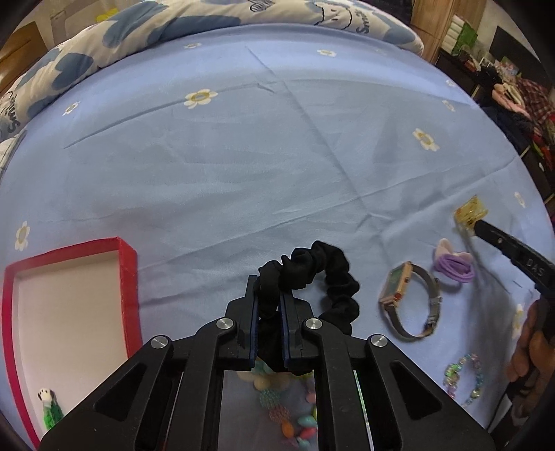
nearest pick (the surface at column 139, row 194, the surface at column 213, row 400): the surface at column 213, row 400
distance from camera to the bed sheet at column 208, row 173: 182 mm
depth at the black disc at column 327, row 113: no black disc in view
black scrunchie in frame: yes
